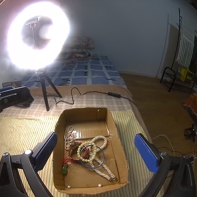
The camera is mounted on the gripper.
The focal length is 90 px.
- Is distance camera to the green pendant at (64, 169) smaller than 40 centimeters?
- yes
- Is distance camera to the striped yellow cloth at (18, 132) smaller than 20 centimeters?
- no
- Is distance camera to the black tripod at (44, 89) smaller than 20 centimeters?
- no
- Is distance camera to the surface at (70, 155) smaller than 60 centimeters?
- yes
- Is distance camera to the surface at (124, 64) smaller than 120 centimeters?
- no
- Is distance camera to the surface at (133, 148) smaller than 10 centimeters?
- no
